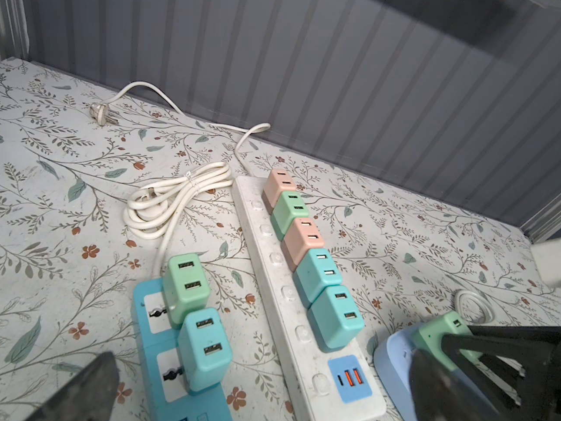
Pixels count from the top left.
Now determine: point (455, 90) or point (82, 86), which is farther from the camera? point (455, 90)
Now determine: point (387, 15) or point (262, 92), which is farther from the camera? point (262, 92)
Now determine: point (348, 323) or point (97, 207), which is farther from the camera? point (97, 207)
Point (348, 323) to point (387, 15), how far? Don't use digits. forty-eight centimetres
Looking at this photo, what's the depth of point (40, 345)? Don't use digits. twenty-three centimetres
